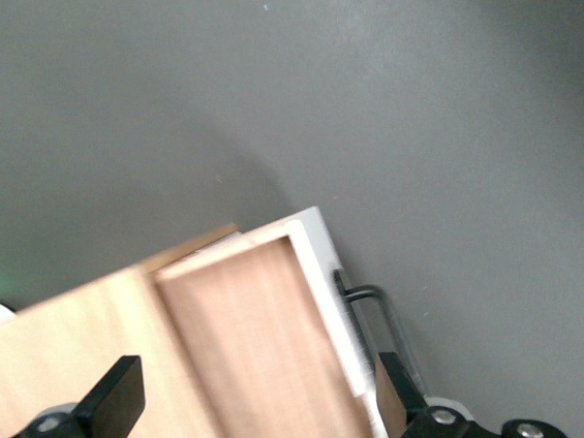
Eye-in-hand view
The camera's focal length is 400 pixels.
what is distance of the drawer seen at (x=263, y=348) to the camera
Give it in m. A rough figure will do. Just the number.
0.38

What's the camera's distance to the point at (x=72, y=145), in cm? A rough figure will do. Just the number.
55

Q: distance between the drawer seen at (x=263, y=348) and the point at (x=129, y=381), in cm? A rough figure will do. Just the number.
26

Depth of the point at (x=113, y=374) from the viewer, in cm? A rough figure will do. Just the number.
13

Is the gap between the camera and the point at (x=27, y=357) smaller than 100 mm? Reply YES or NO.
NO.

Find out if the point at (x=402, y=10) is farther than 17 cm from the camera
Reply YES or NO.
YES.

